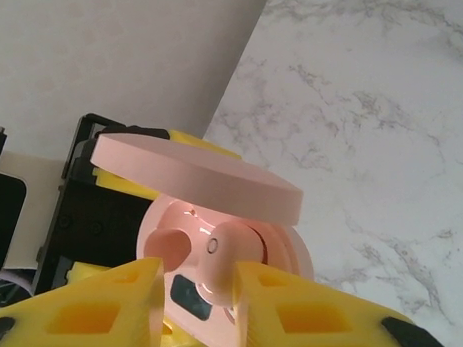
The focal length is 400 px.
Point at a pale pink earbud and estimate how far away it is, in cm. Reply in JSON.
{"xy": [233, 242], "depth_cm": 9.8}
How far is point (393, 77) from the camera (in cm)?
47.0
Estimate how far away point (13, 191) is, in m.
0.155
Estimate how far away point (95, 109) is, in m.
0.725
